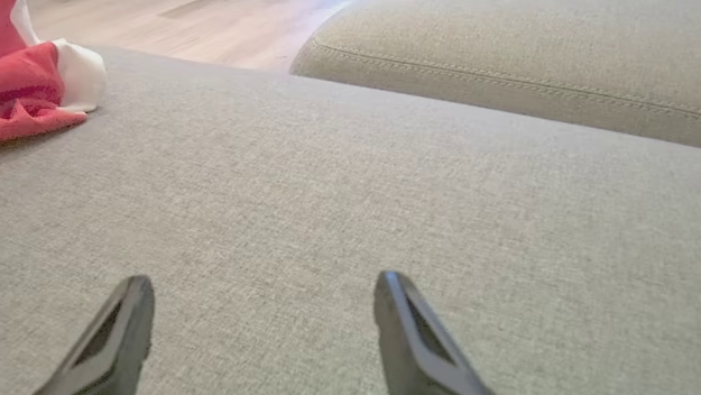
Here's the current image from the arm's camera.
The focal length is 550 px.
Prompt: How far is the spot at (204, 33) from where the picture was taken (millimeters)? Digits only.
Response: 1701

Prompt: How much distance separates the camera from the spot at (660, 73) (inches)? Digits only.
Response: 20

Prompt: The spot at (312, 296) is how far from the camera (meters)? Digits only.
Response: 0.19

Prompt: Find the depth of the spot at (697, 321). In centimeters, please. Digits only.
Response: 19

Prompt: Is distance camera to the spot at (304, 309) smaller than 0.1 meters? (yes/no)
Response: no

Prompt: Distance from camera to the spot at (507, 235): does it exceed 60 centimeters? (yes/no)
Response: no

